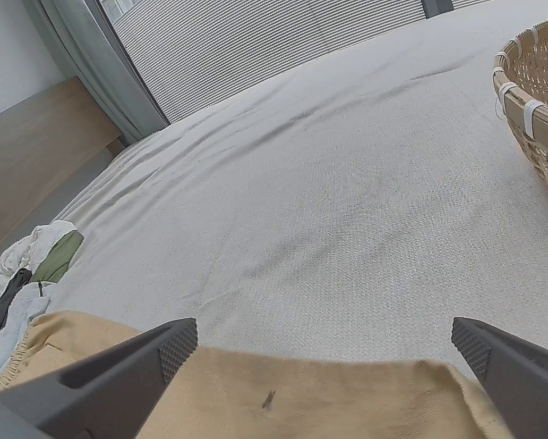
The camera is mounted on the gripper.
Of the point at (426, 231) and the point at (221, 88), the one with the larger depth is the point at (221, 88).
Taking depth into account, the point at (226, 271) and the point at (451, 376) are 18.3 cm apart.
Between the point at (522, 39) and the point at (264, 77), the one lying at greater depth is the point at (264, 77).
Of the point at (226, 271) and the point at (451, 376), the camera is farther from the point at (226, 271).
The depth at the point at (403, 209) is 18.2 cm.
